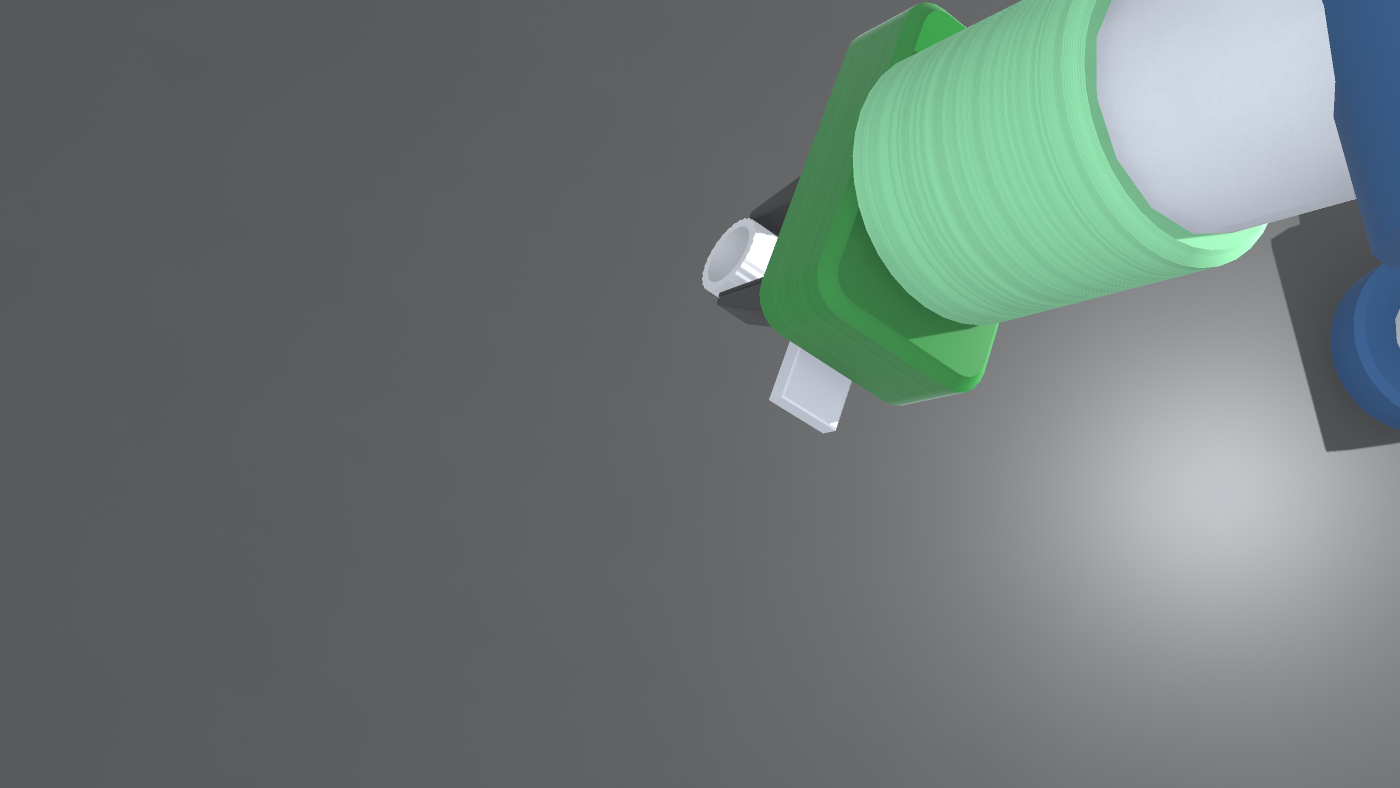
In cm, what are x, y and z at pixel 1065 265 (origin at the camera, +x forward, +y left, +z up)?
(30.3, -7.5, 2.6)

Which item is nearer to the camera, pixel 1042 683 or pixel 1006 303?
pixel 1006 303

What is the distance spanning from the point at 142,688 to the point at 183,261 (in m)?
0.219

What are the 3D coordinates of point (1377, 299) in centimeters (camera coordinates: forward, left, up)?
(75.5, -34.4, 4.8)

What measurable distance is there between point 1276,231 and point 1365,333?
0.079 meters

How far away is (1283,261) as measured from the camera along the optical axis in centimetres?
79.4

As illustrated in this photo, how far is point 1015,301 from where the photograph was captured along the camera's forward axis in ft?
1.068

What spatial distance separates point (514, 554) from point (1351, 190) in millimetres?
541

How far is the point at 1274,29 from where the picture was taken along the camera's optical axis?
0.249 m

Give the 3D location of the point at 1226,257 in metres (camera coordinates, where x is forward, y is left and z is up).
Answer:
(0.298, -0.106, 0.027)

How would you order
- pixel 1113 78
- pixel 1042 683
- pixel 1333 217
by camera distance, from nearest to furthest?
pixel 1113 78, pixel 1042 683, pixel 1333 217

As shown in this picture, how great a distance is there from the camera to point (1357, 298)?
0.760 m

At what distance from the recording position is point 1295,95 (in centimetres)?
25.0

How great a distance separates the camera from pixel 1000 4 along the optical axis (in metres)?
0.822

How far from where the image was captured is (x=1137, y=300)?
0.787 metres

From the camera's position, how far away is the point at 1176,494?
766 mm

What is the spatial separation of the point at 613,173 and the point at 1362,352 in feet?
1.297

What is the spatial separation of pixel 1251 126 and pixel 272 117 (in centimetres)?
63.5

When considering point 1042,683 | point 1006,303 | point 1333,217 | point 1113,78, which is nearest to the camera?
point 1113,78

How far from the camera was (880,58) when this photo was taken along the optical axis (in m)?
0.358

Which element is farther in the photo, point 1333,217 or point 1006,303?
point 1333,217

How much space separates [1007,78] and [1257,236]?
0.205ft

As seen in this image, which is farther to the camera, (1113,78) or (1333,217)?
(1333,217)
